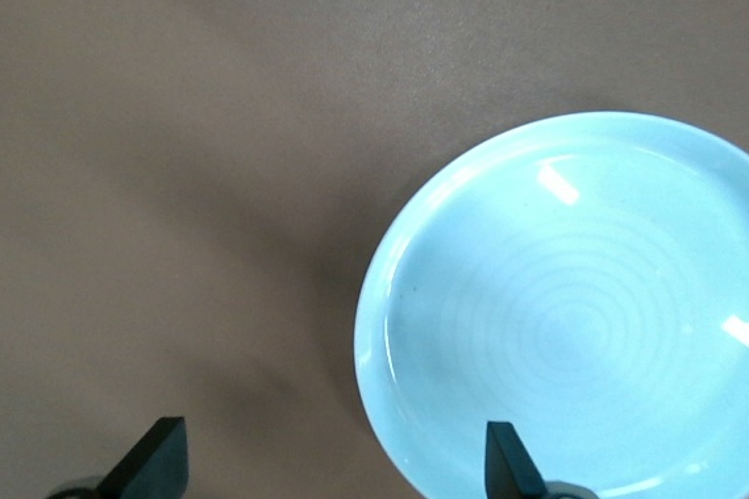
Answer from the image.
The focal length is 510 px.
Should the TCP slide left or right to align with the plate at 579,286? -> Right, no doubt.
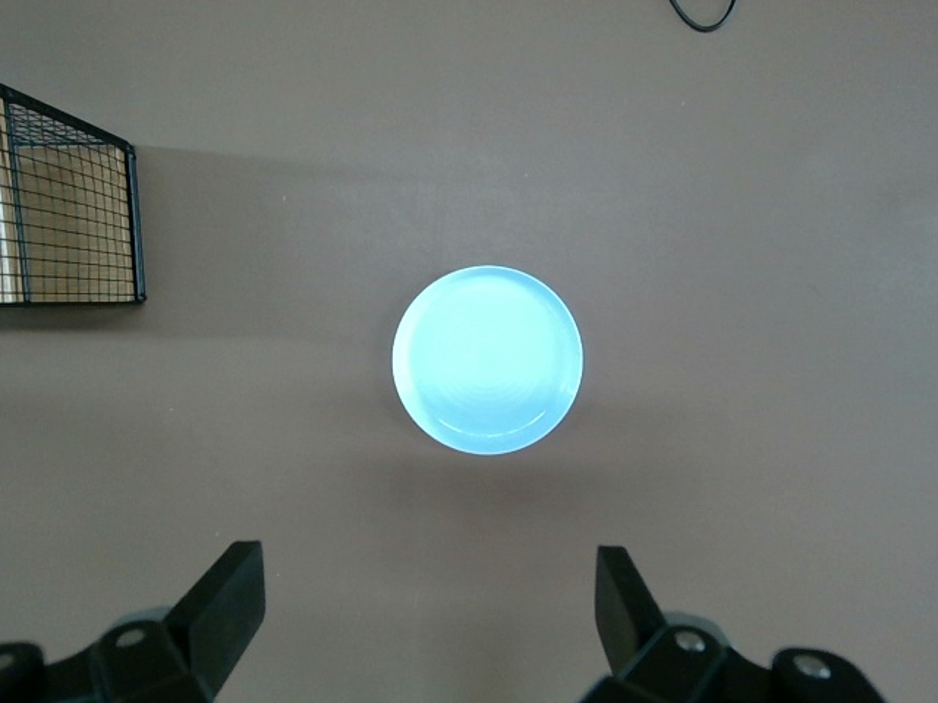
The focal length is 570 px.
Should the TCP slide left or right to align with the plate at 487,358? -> Right, no doubt.
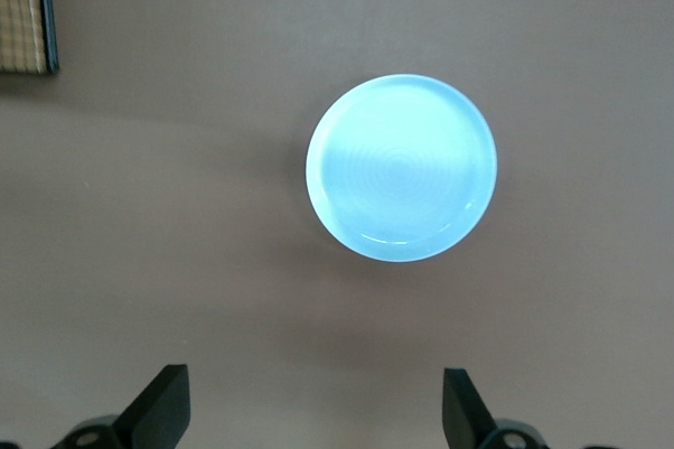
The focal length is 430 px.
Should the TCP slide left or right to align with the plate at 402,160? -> Right, no doubt.
